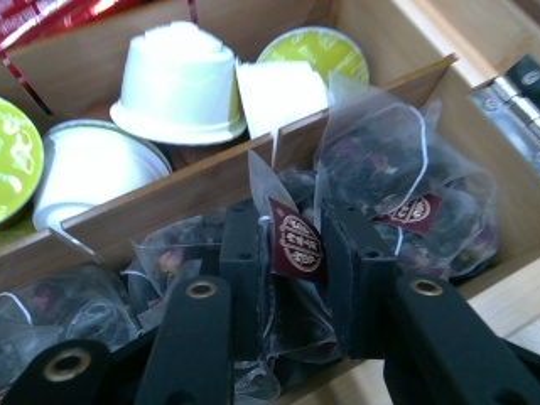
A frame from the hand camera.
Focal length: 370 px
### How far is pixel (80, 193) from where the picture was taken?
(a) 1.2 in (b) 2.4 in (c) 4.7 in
c

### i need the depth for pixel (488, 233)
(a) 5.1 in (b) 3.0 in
a

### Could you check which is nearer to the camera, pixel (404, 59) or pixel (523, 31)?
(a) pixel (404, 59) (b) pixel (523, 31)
b

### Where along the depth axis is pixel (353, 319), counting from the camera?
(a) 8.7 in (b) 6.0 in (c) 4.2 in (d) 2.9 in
d

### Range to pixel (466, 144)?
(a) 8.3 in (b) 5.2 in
b

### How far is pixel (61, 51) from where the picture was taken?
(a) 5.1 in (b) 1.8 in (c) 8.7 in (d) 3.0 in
a

